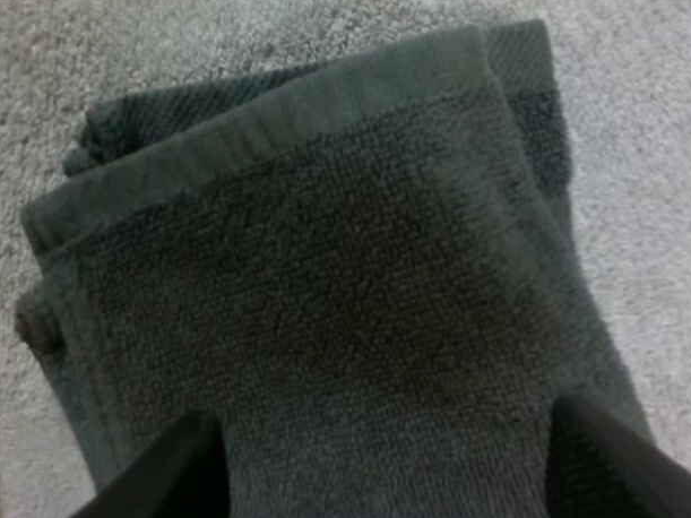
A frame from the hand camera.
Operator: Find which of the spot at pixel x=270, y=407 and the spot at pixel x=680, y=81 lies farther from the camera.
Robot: the spot at pixel x=680, y=81
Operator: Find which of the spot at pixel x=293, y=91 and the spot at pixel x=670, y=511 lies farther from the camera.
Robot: the spot at pixel x=293, y=91
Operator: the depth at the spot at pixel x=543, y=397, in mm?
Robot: 168 mm
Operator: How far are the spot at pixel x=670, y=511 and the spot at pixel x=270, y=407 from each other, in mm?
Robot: 116 mm
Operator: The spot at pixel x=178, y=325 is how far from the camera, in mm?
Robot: 175 mm
